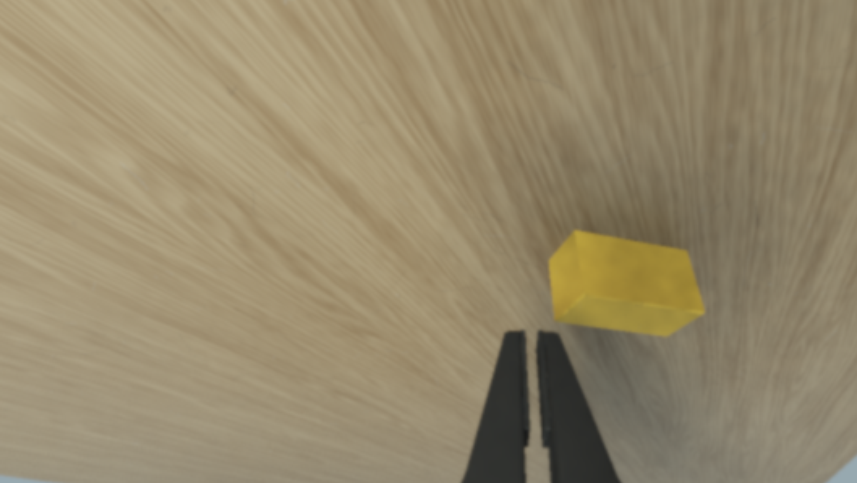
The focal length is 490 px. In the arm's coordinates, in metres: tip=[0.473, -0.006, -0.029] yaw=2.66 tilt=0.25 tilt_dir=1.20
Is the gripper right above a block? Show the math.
Block: pixel (622, 284)
Where the gripper would land: (521, 197)
Gap right in the image: about 0.034 m
Gap up in the image: about -0.024 m
Image right, in the arm's axes = (cos(yaw), sin(yaw)) = (cos(2.66), sin(2.66)) = (-0.886, 0.463)
Image up, in the arm's axes = (-sin(yaw), cos(yaw)) = (-0.463, -0.886)
Move = gap right * image right + gap up * image up = 0.034 * (-0.886, 0.463) + (-0.024) * (-0.463, -0.886) = (-0.019, 0.037) m
New position = tip + move = (0.473, -0.006) + (-0.019, 0.037) = (0.454, 0.031) m
Distance to move = sqrt((-0.019)^2 + 0.037^2) = 0.042 m
Lined up (within 0.02 m)? 0.042 >= 0.02, so no
